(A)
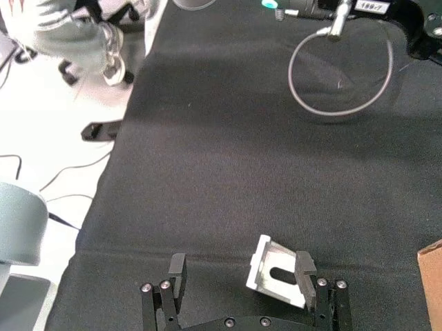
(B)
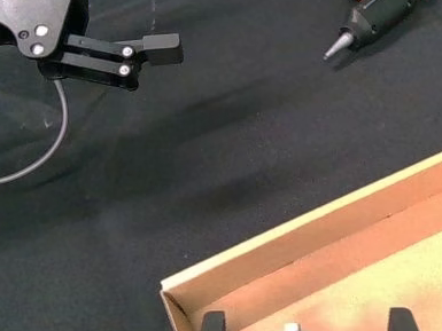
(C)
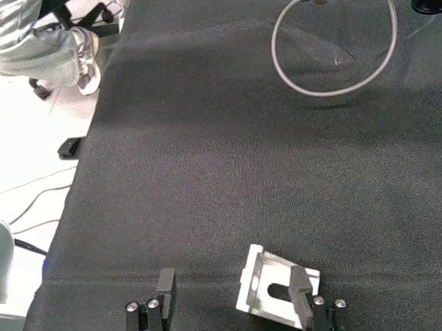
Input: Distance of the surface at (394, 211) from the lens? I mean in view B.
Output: 25.6 cm
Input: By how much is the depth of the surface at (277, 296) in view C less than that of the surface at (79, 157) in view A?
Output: 104.7 cm
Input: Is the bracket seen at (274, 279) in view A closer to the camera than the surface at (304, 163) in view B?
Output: yep
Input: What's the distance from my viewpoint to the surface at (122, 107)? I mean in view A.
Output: 133.2 cm
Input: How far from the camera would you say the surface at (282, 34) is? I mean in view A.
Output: 33.2 cm
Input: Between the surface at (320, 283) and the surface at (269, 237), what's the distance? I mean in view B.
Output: 4.7 cm
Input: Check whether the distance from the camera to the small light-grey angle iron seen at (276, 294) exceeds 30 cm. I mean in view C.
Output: nope
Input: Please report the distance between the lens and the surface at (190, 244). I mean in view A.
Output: 23.1 cm
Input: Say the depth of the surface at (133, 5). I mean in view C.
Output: 38.4 cm
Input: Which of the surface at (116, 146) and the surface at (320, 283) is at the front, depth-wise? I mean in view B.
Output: the surface at (320, 283)
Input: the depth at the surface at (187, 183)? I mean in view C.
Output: 24.5 cm
